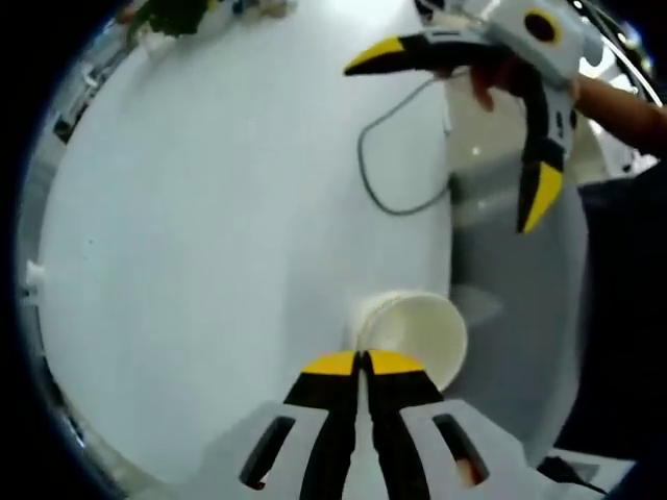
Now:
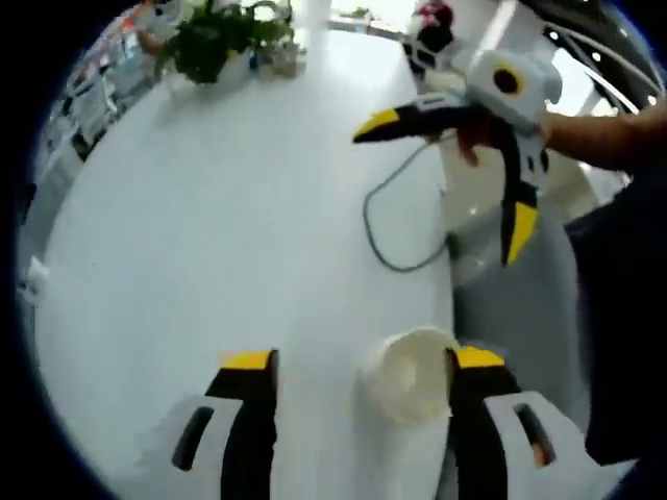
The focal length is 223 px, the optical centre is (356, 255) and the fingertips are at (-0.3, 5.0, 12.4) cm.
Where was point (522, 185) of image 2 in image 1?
[549, 144]
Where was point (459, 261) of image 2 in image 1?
[461, 206]
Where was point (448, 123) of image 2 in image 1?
[462, 60]
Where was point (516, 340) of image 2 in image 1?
[511, 295]
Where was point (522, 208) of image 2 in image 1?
[547, 172]
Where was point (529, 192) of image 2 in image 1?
[557, 153]
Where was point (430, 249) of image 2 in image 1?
[431, 192]
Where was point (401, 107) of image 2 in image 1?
[407, 37]
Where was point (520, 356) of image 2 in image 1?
[514, 313]
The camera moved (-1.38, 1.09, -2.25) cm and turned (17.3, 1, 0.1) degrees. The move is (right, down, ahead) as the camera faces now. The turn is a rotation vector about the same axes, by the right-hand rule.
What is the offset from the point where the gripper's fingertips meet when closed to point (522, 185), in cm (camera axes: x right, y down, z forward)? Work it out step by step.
Match in image 1: (549, 144)
Lens distortion: too large to triangulate
Depth by eye ≈ 13.5 cm
Right of the camera ≈ 13.3 cm
Down from the camera ≈ -5.6 cm
Offset = (right, down, depth) - fingertips = (13.3, -5.6, 13.5) - (-0.3, 5.0, 12.4) = (13.6, -10.6, 1.1) cm
Between the fingers? no
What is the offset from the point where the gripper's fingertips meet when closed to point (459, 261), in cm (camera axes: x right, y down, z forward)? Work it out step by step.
Match in image 1: (461, 206)
Lens distortion: too large to triangulate
Depth by eye ≈ 31.2 cm
Right of the camera ≈ 15.5 cm
Down from the camera ≈ 1.0 cm
Offset = (right, down, depth) - fingertips = (15.5, 1.0, 31.2) - (-0.3, 5.0, 12.4) = (15.8, -4.0, 18.8) cm
Between the fingers? no
